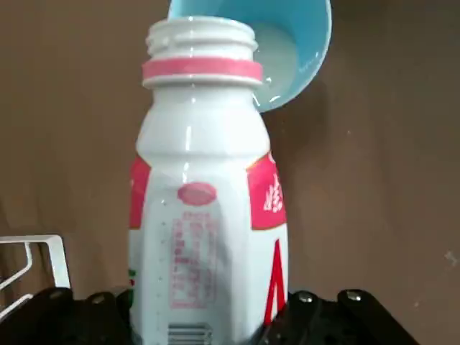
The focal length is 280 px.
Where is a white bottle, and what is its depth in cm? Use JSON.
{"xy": [211, 282], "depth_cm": 8.5}
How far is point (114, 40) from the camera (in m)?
0.22
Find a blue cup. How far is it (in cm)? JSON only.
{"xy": [292, 29], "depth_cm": 18.2}
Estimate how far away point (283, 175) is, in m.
0.22
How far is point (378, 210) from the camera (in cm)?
21.0
